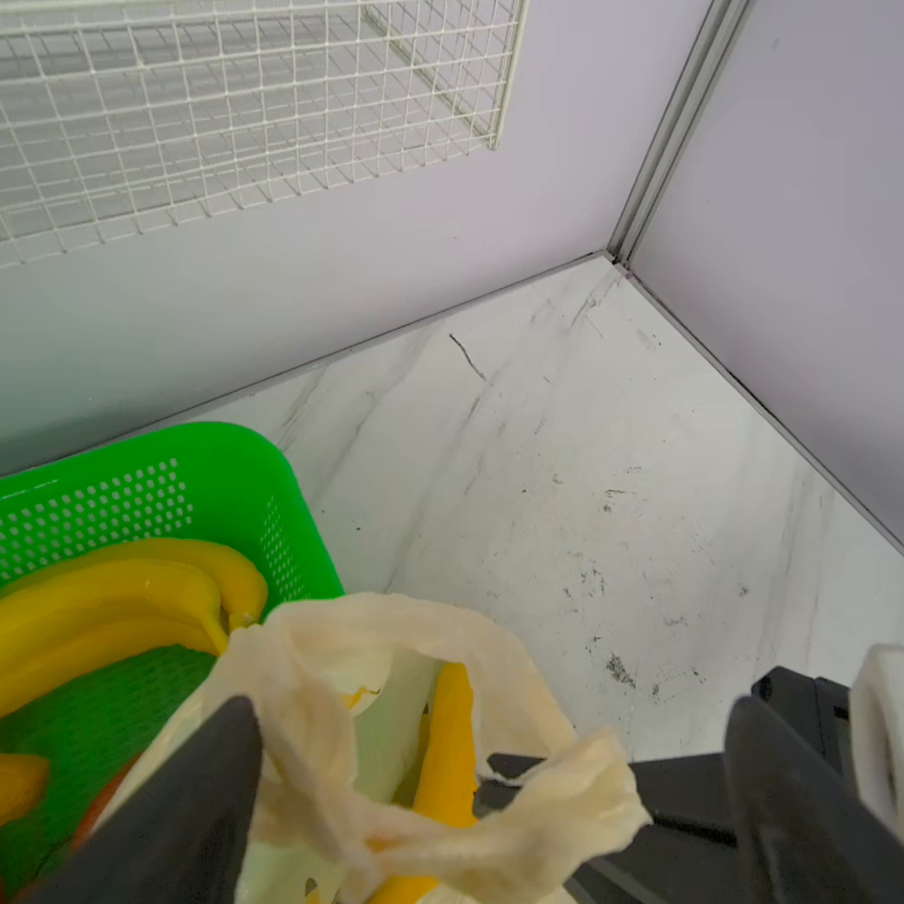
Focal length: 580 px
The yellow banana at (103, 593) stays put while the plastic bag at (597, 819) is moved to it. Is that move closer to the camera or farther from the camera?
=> farther
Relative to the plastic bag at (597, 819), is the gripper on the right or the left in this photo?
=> left
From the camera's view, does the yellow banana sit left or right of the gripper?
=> left
